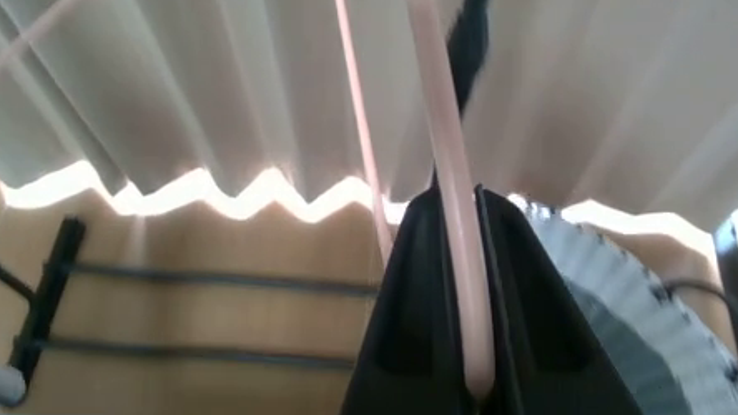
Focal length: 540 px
<question>Where along the depth axis is the spot at pixel [707, 200], counting from the camera in inches? Return JSON.</question>
<answer>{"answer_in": 42.6}</answer>
<question>I want to know how far the spot at pixel [712, 90] is from the camera. I need it in inches. Return JSON.</question>
<answer>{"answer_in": 34.0}</answer>
<question>Can you tell how far the spot at pixel [196, 322] is from the camera in inches? Return JSON.</question>
<answer>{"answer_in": 41.8}</answer>
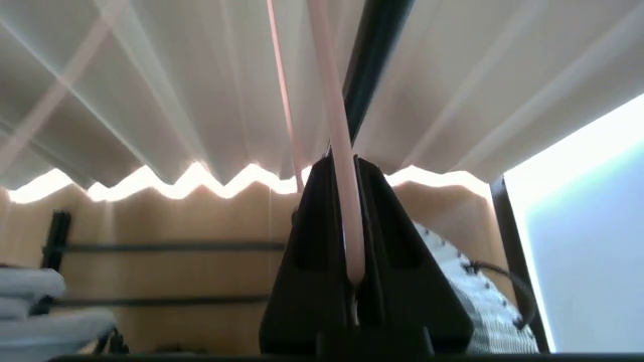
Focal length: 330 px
<question>Where along the depth axis is the spot at pixel [540, 102], counting from the camera in inches? Return JSON.</question>
<answer>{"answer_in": 30.0}</answer>
<question>I want to know how far the spot at pixel [219, 168] is from the camera. I need it in inches. Return JSON.</question>
<answer>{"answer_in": 39.2}</answer>
<question>Can you tell how far the spot at pixel [196, 202] is from the camera in inches? Return JSON.</question>
<answer>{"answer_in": 39.4}</answer>
